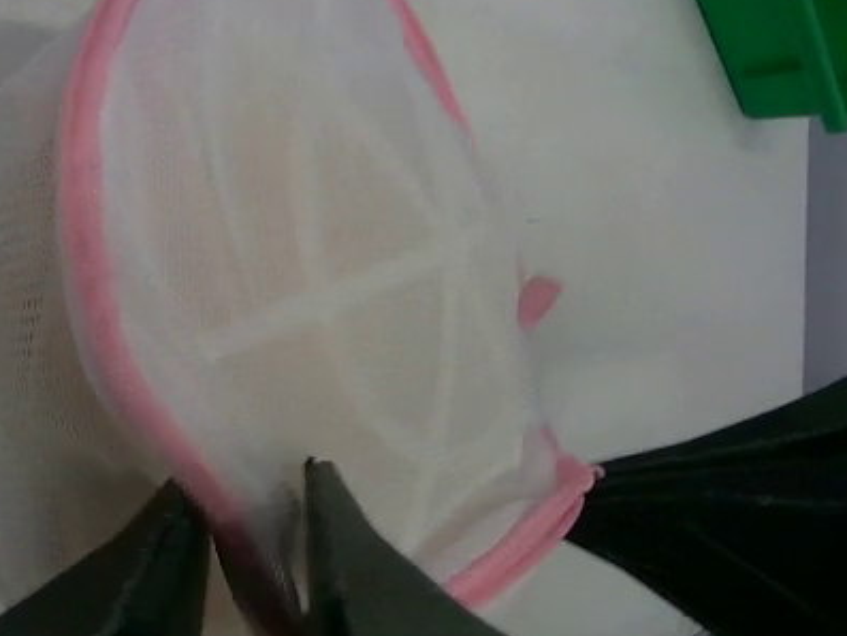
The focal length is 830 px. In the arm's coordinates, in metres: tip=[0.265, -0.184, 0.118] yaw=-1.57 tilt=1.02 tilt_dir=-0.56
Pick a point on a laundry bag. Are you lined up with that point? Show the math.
Laundry bag: at (218, 252)
Spot straight below the gripper: (19, 407)
Offset right in the picture ~ 0.012 m
Offset up in the picture ~ 0.041 m
Picture right, in the arm's axes = (cos(yaw), sin(yaw)) = (cos(-1.57), sin(-1.57)) = (0.001, -1.000)
Picture up, in the arm's axes = (-sin(yaw), cos(yaw)) = (1.000, 0.001)
Move = offset right * picture right + offset up * picture up = 0.012 * (0.001, -1.000) + 0.041 * (1.000, 0.001) = (0.041, -0.012) m
Goal = tip + move = (0.265, -0.184) + (0.041, -0.012) = (0.306, -0.196) m
Length of the move = sqrt(0.041**2 + (-0.012)**2) = 0.043 m
Lined up (within 0.02 m)? 0.043 >= 0.02, so no
